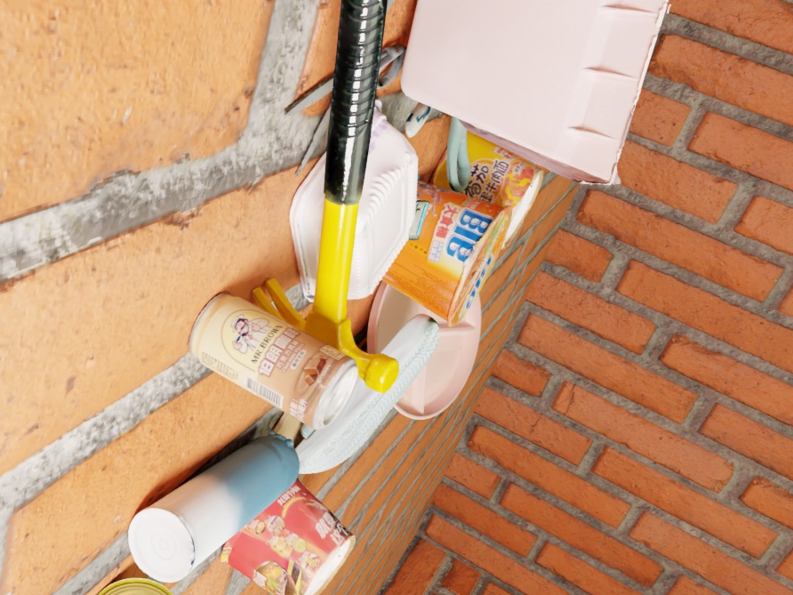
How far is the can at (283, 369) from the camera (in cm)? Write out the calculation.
Opposite edges: (196, 318), (347, 402)
Real span across the line of sight ≈ 12.7 cm
Span in pixels = √((347 - 196)² + (402 - 318)²) = 173 px
Focal length ≈ 820 px
Depth = focal length × real span / span in pixels = 820 × 12.7 / 173 = 60.2 cm
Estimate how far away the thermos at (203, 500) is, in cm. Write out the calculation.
Opposite edges: (134, 561), (298, 458)
Real span across the line of sight ≈ 17.8 cm
Span in pixels = √((298 - 134)² + (561 - 458)²) = 194 px
Depth = focal length × real span / span in pixels = 820 × 17.8 / 194 = 75.2 cm
